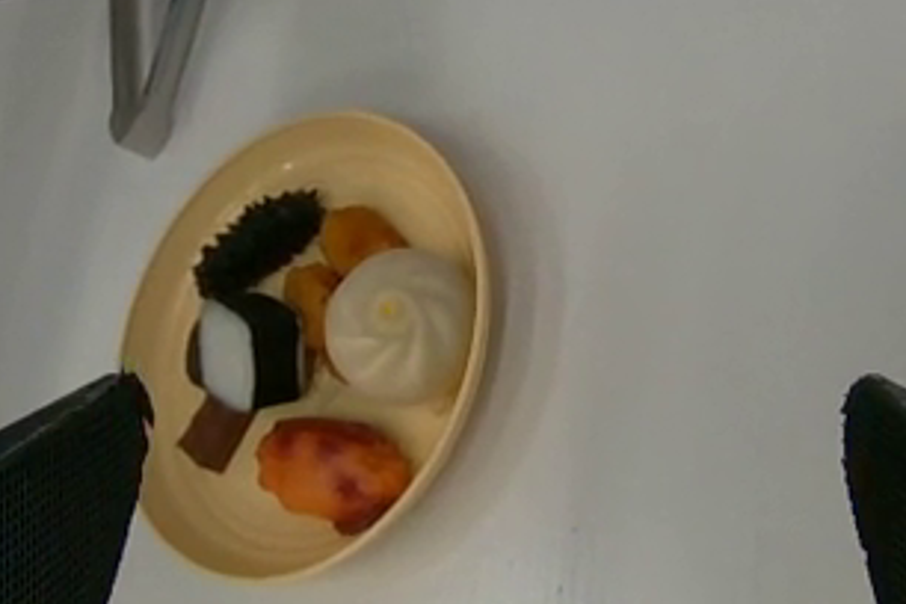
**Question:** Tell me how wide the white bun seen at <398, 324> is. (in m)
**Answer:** 0.055

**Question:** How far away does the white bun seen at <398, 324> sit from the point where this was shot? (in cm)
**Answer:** 42.1

